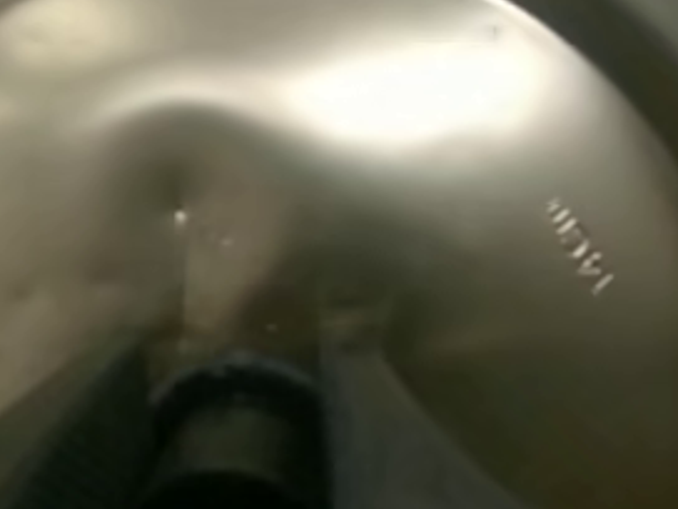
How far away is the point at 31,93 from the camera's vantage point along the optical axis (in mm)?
136

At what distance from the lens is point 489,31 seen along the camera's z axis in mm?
135

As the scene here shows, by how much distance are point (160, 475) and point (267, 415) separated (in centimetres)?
1.5

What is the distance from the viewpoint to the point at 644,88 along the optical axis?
0.442 feet

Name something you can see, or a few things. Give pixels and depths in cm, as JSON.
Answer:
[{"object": "lid", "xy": [534, 138], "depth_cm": 13.6}]

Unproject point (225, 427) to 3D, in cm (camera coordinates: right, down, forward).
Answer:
(-1.4, 2.1, 12.3)

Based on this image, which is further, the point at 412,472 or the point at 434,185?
the point at 434,185

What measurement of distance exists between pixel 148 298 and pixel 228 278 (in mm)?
12

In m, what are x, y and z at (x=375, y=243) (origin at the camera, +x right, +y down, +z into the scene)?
(0.005, -0.002, 0.137)

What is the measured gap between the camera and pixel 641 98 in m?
0.135

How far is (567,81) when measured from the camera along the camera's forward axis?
5.35 inches

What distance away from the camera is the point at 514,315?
0.140m

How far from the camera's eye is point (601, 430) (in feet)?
0.468

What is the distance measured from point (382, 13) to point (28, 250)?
0.061m

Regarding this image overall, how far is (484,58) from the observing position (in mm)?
136

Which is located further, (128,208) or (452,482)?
(128,208)

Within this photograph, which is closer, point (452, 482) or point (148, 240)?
point (452, 482)

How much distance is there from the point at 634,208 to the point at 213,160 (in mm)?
60
